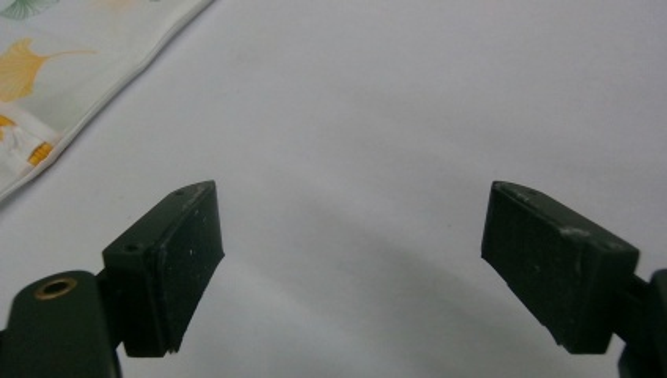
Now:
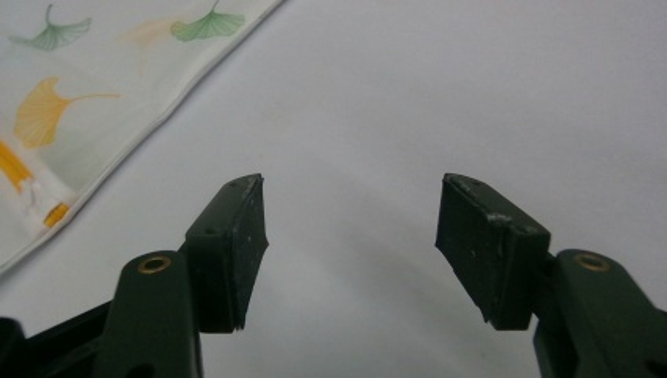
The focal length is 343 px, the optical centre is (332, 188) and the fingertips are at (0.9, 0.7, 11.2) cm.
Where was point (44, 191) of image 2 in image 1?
[26, 133]
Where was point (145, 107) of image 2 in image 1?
[122, 59]
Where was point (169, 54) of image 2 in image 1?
[142, 13]
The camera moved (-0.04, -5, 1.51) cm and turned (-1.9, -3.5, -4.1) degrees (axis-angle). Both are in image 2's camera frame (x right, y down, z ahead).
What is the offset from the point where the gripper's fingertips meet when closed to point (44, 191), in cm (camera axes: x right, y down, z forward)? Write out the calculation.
Match in image 1: (26, 133)
Lens distortion: small
With the camera's turn undone = (26, 133) rotated by (1.9, 3.5, 4.1) degrees = (65, 104)
Parallax in y = 104 - 191 = -87 px
Pixels from centre = 104 - 188 = -84 px
Depth = (focal length * move down - pixels from centre * move ahead) / parallax = (343 * (-5) - (-84) * 1.51) / (-87) = (-1715 - (-126.84)) / (-87) = -1588.16 / (-87) = 18.3 cm
Right of the camera = (x - centre x) * depth / focal length = (44 - 332) * 18.3 / 343 = -15.4 cm
Down from the camera = (y - centre y) * depth / focal length = (191 - 188) * 18.3 / 343 = 0.2 cm
Offset = (right, down, depth) - fingertips = (-15.4, 0.2, 18.3) - (0.9, 0.7, 11.2) = (-16.3, -0.5, 7.1) cm
Between the fingers? no
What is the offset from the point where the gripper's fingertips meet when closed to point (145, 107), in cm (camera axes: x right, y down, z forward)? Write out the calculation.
Match in image 1: (122, 59)
Lens distortion: small
With the camera's turn undone = (122, 59) rotated by (1.9, 3.5, 4.1) degrees = (157, 37)
Parallax in y = 37 - 107 = -70 px
Pixels from centre = 37 - 188 = -151 px
Depth = (focal length * move down - pixels from centre * move ahead) / parallax = (343 * (-5) - (-151) * 1.51) / (-70) = (-1715 - (-228.01)) / (-70) = -1486.99 / (-70) = 21.2 cm
Right of the camera = (x - centre x) * depth / focal length = (145 - 332) * 21.2 / 343 = -11.6 cm
Down from the camera = (y - centre y) * depth / focal length = (107 - 188) * 21.2 / 343 = -5.0 cm
Offset = (right, down, depth) - fingertips = (-11.6, -5.0, 21.2) - (0.9, 0.7, 11.2) = (-12.5, -5.7, 10.0) cm
Between the fingers? no
